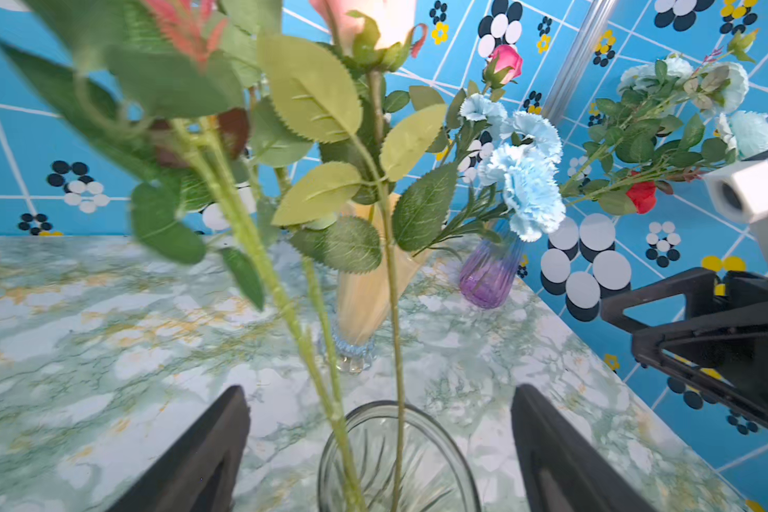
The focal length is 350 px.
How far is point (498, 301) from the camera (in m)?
0.738
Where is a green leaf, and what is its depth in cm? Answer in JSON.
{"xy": [417, 218], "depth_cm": 20.4}
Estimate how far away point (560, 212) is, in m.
0.270
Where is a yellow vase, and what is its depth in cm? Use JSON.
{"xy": [362, 307], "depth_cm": 45.7}
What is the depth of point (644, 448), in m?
0.552
